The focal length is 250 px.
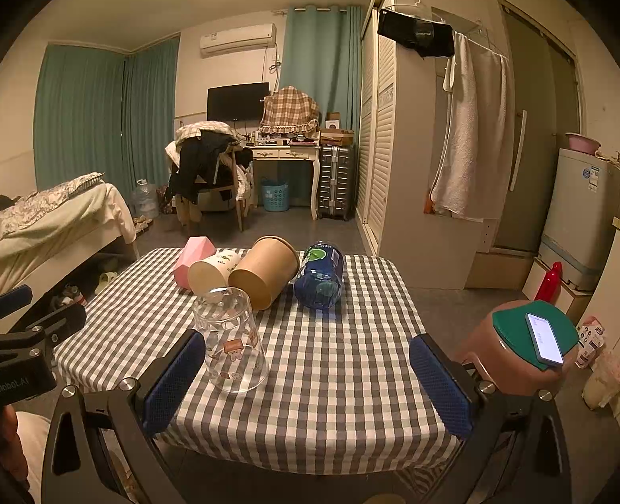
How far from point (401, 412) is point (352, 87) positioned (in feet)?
8.922

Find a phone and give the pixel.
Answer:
[543,337]

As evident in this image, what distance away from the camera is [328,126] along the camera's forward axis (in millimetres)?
2303

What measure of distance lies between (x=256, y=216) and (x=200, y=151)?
1.036 m

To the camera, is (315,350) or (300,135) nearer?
(315,350)

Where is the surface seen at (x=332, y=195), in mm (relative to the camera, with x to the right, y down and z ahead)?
(206, -529, 2251)

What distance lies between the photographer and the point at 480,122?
0.853 metres

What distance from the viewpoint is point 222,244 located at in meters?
1.782

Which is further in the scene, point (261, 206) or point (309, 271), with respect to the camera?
point (261, 206)

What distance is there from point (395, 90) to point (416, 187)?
479 mm

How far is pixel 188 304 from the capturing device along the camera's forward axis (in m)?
0.350

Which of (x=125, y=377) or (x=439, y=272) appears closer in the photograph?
(x=125, y=377)

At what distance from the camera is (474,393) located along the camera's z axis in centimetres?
5.8

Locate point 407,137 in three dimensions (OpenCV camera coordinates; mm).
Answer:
(448, -531, 989)

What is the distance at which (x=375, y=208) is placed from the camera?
171.1 centimetres

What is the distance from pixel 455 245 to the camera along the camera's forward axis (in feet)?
3.887

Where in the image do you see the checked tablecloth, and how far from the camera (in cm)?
(340, 353), 27.6 cm

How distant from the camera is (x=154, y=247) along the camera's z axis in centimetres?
168.9

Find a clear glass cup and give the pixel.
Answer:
[233, 341]

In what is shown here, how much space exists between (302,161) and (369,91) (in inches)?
39.34
